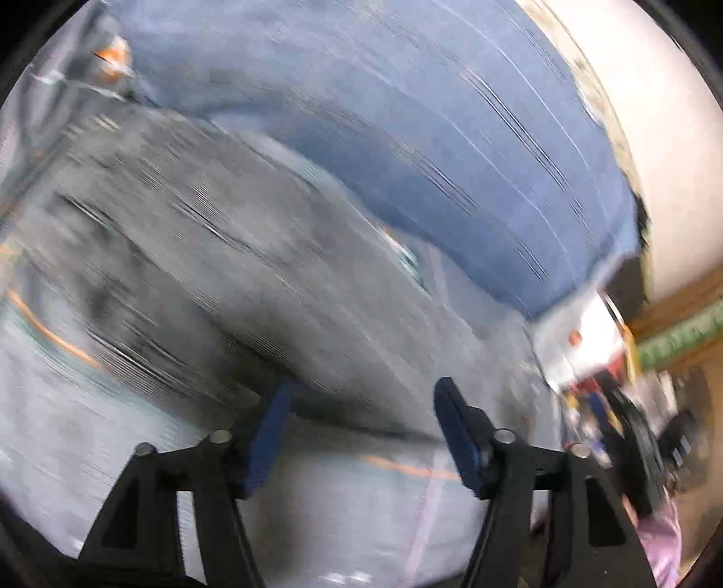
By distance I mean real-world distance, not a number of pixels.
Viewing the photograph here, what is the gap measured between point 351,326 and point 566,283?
0.604m

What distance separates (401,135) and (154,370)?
1.280ft

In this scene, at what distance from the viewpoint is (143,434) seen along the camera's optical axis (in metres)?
0.119

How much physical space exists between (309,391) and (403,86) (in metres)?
0.382

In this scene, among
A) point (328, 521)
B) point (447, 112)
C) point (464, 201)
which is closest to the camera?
point (328, 521)

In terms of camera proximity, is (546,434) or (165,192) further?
(546,434)

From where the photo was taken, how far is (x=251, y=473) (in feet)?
0.212

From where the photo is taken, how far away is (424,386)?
0.287 meters

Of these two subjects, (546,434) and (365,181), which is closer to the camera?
(365,181)

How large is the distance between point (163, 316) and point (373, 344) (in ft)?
0.612

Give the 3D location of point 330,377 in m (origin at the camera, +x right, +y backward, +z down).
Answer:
(-0.025, -0.222, 0.058)

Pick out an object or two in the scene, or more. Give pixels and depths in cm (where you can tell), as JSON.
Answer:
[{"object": "pants", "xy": [204, 272]}, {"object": "darker blue cloth", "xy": [452, 136], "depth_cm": 34.0}, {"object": "lilac sleeve", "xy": [660, 543]}, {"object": "pale wall", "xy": [678, 136]}, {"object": "white box", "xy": [583, 335], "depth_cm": 50.3}]

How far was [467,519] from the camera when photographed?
0.259 metres

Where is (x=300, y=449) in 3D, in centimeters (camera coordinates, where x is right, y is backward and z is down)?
(-4.4, -18.3, 10.6)

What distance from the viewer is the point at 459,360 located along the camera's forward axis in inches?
13.90

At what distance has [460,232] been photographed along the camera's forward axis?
46.2cm

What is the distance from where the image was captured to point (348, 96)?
285 mm

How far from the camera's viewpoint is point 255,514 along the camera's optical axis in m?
0.140
